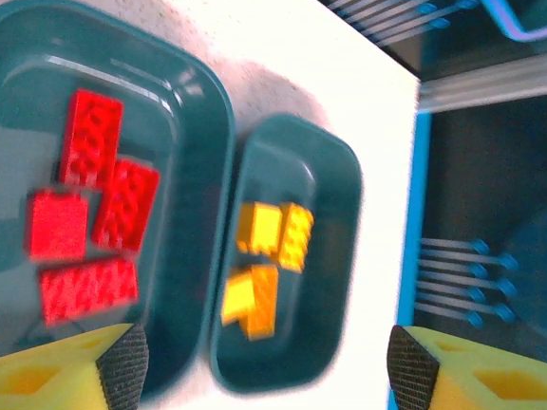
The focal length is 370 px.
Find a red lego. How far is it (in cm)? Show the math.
Pixel: (94, 114)
Endpoints: (83, 186), (99, 94)
Size in pixels = sqrt((99 - 83)**2 + (186 - 94)**2) = 93 px
True size ~ 6.5 cm
Distance from the camera = focal length * true size / size in pixels = 370 * 6.5 / 93 = 25.9 cm
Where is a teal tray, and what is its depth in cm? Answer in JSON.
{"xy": [39, 47], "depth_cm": 24.5}
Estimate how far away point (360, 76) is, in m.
0.502
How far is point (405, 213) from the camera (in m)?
0.587
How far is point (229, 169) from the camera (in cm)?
28.3
